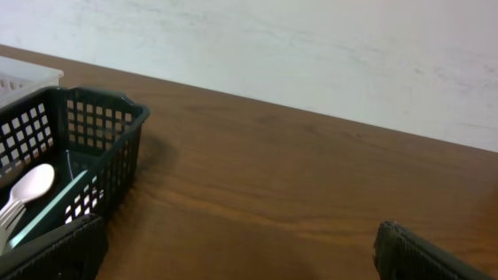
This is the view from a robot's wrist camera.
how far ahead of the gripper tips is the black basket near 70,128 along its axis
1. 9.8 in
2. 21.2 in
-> 1
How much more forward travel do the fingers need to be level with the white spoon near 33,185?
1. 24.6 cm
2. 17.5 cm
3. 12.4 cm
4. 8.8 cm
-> 2
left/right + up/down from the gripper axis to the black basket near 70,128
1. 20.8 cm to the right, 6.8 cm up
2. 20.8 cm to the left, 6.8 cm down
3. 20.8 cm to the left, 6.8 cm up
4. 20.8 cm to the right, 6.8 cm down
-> 2
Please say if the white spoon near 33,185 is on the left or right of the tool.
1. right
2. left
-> 2
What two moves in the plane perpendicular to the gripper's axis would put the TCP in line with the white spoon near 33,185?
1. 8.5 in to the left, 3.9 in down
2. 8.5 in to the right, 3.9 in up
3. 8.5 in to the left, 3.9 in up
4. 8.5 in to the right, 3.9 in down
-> 1
